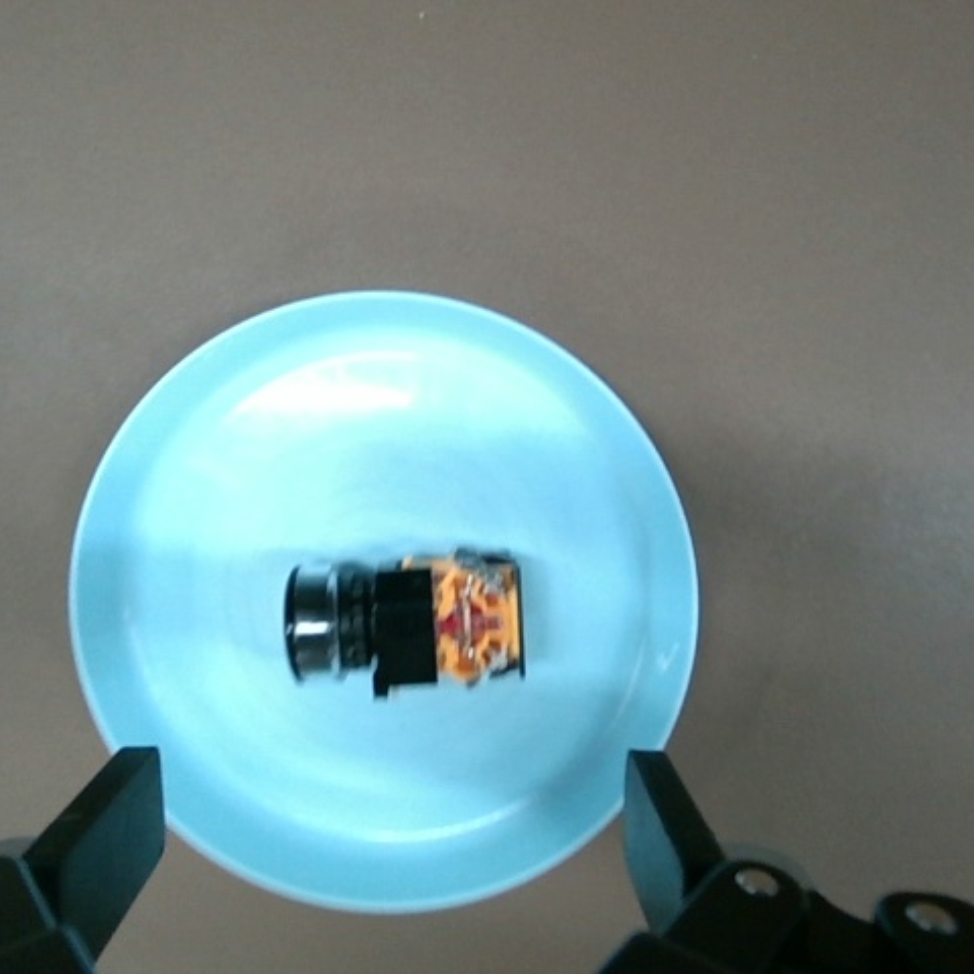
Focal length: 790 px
With respect to the gripper, is the light blue plate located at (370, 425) located on the left or on the right?
Left
Is it an upward or downward move in the gripper's image to point at the light blue plate?
Up
Estimate how much forward motion is left before the fingertips come level with the light blue plate.
3.2 in
